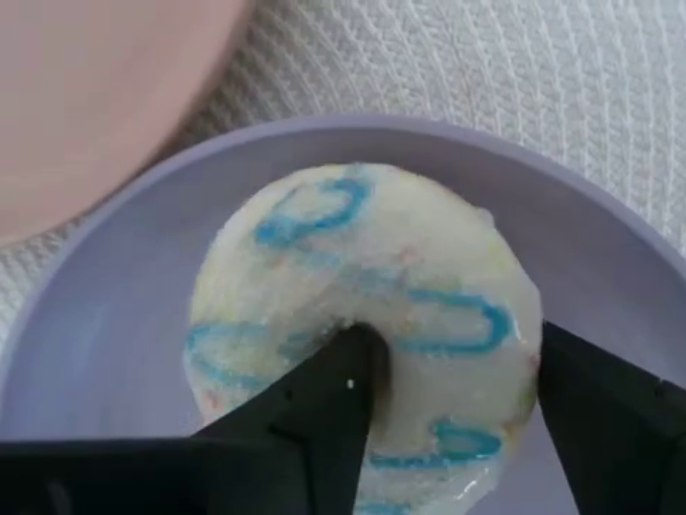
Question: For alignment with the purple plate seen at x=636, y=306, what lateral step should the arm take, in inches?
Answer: 1.7 in right

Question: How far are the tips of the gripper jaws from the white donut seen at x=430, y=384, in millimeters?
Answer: 19 mm

